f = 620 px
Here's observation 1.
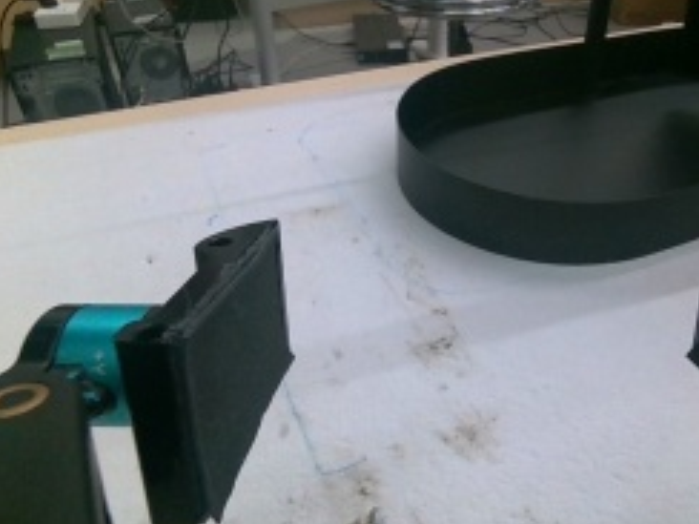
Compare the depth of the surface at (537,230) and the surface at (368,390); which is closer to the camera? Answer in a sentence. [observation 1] Looking at the surface at (537,230) and the surface at (368,390), what sits nearer the lens is the surface at (368,390).
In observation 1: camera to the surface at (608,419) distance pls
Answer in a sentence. The z-distance from the camera to the surface at (608,419) is 18.4 centimetres.
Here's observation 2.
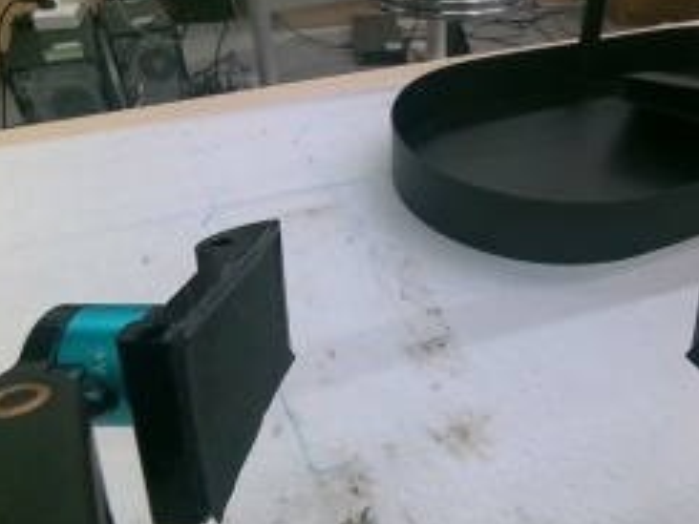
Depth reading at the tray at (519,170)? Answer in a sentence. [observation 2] The tray at (519,170) appears at a camera distance of 30.5 centimetres.
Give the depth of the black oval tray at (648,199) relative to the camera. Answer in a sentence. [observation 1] The depth of the black oval tray at (648,199) is 22.7 centimetres.
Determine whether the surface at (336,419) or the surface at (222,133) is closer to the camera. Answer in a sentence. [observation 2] Of the surface at (336,419) and the surface at (222,133), the lower depth value goes to the surface at (336,419).
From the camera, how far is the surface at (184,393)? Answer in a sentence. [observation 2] The estimated depth of the surface at (184,393) from the camera is 7.7 centimetres.
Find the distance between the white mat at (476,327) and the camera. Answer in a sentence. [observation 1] Looking through the camera, the white mat at (476,327) is about 22.0 centimetres away.
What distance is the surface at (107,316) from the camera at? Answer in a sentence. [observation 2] The surface at (107,316) has a depth from the camera of 8.7 centimetres.
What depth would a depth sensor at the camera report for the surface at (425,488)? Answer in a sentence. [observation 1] The z-distance from the camera to the surface at (425,488) is 17.3 centimetres.
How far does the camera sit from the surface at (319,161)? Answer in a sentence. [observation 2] The estimated depth of the surface at (319,161) from the camera is 32.5 centimetres.
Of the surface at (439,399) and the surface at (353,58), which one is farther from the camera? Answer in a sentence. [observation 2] Comparing how far the surface at (353,58) and the surface at (439,399) are from the camera, the farther is the surface at (353,58).
